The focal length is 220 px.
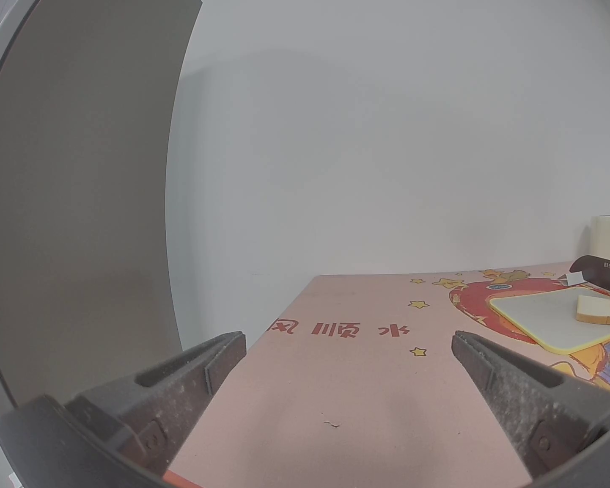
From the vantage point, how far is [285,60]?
1.891ft

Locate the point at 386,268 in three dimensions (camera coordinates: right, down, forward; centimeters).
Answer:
(21.3, 6.7, 55.4)

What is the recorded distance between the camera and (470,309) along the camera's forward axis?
1.010 feet

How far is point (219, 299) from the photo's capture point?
26.27 inches

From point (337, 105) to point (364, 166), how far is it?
200 mm

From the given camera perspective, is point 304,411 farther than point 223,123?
No

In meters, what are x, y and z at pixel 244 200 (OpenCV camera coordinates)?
(-0.177, -0.122, 0.630)

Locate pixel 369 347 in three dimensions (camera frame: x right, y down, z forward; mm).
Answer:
(74, 126, 246)

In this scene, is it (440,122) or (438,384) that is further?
(440,122)

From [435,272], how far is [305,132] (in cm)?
53.1

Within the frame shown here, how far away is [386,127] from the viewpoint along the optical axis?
534 mm

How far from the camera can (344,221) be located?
1.882 feet

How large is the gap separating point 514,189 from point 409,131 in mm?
367

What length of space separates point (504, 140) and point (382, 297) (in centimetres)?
60.3

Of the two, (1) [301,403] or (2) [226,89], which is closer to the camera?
(1) [301,403]

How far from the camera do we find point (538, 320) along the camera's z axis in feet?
0.676

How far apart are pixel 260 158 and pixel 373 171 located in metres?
0.323

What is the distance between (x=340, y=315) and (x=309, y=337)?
3.46 inches

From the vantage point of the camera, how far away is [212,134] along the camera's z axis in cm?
64.5

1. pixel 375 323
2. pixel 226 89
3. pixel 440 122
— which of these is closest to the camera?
pixel 375 323

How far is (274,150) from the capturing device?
0.603m

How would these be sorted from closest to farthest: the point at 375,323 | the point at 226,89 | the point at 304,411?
1. the point at 304,411
2. the point at 375,323
3. the point at 226,89

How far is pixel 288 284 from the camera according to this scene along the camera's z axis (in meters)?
0.615
